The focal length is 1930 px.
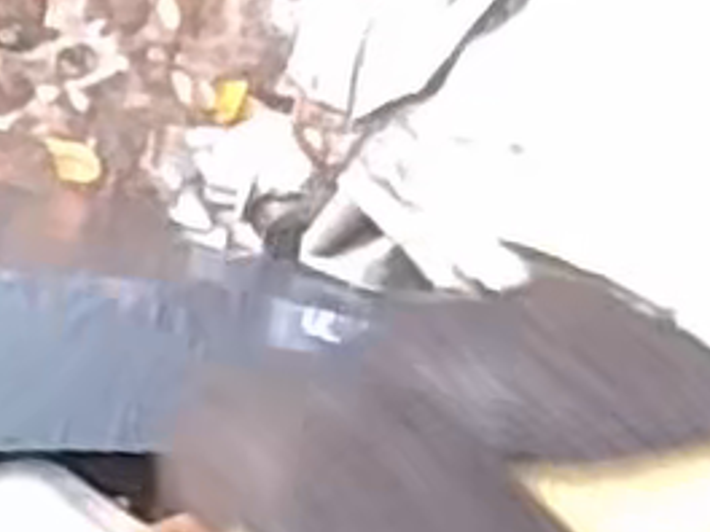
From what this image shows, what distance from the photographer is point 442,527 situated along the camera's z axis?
0.680 ft

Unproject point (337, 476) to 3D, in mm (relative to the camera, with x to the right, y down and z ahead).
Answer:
(-2, 23, 211)

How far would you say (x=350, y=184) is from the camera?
52.0cm

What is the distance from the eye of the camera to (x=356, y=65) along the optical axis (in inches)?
20.03

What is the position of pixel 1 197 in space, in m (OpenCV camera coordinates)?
(-0.181, -0.035, 0.987)

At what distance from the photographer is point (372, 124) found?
0.515 meters

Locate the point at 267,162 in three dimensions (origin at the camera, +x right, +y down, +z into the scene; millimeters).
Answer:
(-24, -28, 530)

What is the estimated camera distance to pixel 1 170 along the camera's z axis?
98.7 centimetres

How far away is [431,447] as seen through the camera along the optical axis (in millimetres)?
212

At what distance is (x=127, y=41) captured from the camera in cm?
99.0

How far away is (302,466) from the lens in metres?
0.212

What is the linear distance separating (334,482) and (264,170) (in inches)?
12.78

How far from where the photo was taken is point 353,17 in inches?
19.72
